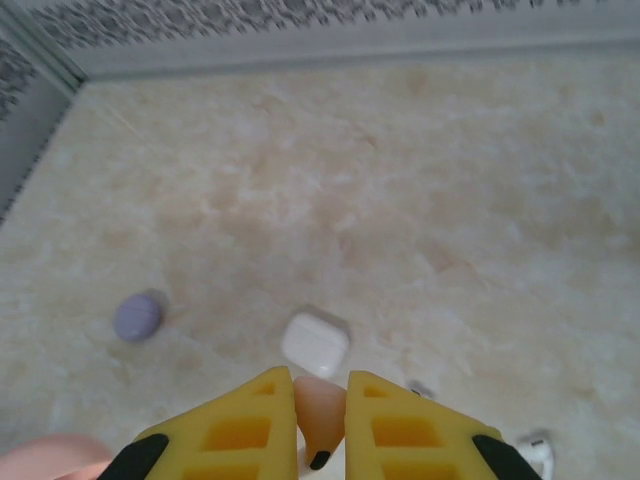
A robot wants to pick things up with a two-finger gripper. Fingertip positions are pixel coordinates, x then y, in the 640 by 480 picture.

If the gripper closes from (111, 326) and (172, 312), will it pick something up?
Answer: Yes

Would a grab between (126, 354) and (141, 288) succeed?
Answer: Yes

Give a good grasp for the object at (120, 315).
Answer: [[125, 350], [156, 289]]

